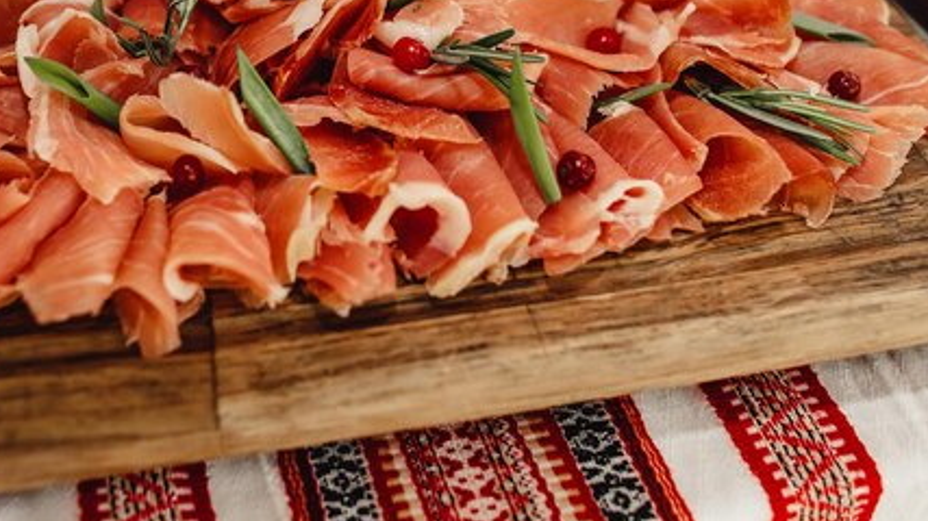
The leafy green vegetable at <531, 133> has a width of 0.010 m.
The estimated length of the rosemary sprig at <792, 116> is 0.075 m.
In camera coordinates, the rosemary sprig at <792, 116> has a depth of 0.567 m.
